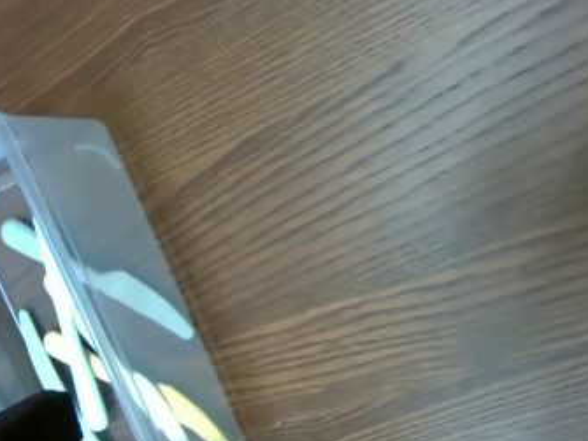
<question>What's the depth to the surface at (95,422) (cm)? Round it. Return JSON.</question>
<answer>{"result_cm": 46}</answer>
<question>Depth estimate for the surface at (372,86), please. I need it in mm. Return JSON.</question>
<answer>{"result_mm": 333}</answer>
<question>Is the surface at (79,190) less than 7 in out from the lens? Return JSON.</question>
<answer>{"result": false}</answer>
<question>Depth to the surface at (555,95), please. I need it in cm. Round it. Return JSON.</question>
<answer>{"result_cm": 30}</answer>
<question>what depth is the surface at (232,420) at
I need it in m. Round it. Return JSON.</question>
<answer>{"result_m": 0.42}</answer>
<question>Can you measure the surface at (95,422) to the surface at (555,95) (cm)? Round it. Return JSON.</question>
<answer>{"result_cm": 40}</answer>
